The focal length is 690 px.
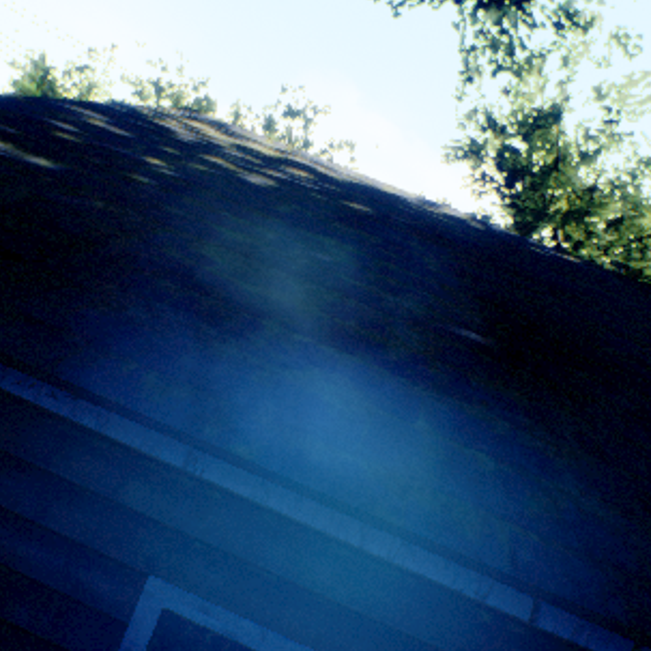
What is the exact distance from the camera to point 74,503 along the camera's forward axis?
9.97 ft

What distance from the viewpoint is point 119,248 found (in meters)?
2.75

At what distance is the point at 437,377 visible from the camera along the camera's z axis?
2.66 metres

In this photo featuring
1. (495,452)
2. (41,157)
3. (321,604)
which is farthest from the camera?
(41,157)

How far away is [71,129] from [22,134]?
67 centimetres

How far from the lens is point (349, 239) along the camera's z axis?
14.8ft

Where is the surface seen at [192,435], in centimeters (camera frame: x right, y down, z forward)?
(-33, 27, 166)

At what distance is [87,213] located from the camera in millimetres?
3021

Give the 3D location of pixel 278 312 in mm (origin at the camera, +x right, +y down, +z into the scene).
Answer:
(-189, -50, 2705)

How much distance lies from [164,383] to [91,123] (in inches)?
155

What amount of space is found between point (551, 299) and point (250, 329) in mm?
3230

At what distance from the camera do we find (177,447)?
1781 mm

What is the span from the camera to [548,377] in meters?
3.20

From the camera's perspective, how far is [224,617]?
296 centimetres

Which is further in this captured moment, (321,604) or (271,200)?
(271,200)

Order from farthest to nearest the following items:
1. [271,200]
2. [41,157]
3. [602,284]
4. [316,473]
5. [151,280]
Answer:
[602,284] > [271,200] > [41,157] > [151,280] > [316,473]

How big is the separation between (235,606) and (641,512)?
1.72 metres

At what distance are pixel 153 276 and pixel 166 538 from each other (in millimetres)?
1199

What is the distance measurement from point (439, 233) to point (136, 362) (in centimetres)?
461

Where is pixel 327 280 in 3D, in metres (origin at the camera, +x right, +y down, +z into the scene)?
(0.01, -0.22, 3.40)

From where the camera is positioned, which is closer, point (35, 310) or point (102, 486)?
point (35, 310)

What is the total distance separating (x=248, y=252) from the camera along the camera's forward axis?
336cm

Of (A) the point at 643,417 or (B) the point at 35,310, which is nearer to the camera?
(B) the point at 35,310
